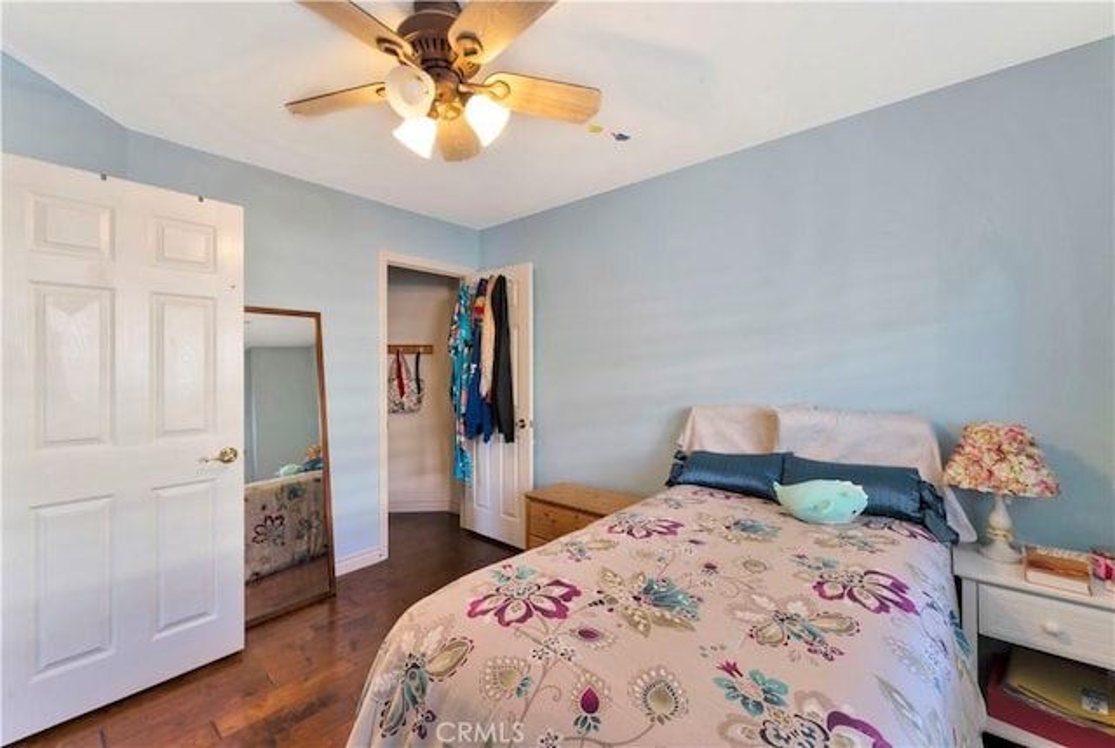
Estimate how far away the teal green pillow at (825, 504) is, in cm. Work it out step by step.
Edge pixels: (777, 501), (868, 501)
Physical size ≈ 33.9 cm
Size in pixels = 868 - 777 = 91 px
Focal length ≈ 440 px
Distance from the camera = focal length × physical size / size in pixels = 440 × 33.9 / 91 = 163.9 cm
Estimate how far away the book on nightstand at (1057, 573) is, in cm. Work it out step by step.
Edge pixels: (1023, 563), (1092, 575)
Physical size ≈ 23.3 cm
Size in pixels = √((1092 - 1023)² + (575 - 563)²) = 70 px
Distance from the camera = focal length × physical size / size in pixels = 440 × 23.3 / 70 = 146.5 cm
